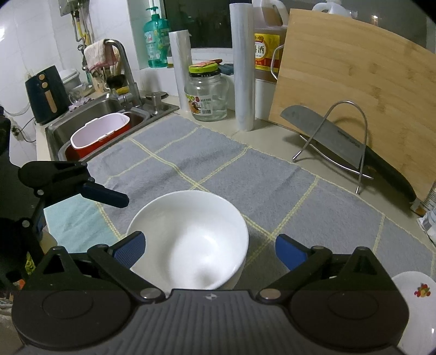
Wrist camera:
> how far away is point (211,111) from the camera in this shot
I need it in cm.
48.8
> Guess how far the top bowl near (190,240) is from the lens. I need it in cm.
20.8
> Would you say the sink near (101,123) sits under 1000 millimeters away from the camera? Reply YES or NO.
YES
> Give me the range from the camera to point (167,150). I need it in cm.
42.9
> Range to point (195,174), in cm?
36.5
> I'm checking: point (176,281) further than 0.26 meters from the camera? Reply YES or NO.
NO
